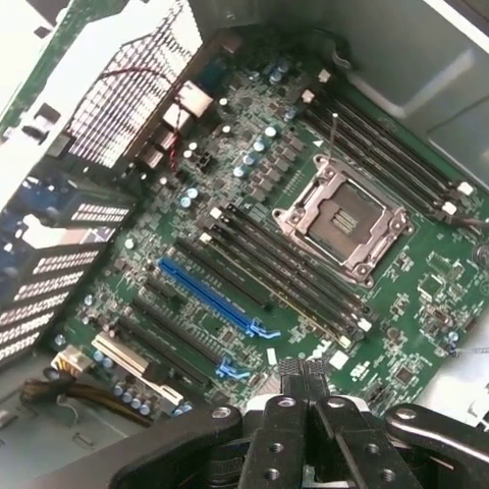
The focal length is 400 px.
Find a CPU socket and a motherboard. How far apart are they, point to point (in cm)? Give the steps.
CPU socket: at (340, 219), depth: about 33.1 cm
Motherboard: at (288, 234), depth: about 33.1 cm
Offset across the image: about 4.5 cm
Depth offset = 33.1 - 33.1 = 0.0 cm
Total distance = sqrt(offset across the image^2 + depth offset^2) = sqrt(4.5^2 + 0.0^2) = 4.5 cm
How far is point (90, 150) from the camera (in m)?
0.248
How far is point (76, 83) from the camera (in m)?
0.177
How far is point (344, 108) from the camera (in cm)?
32.8
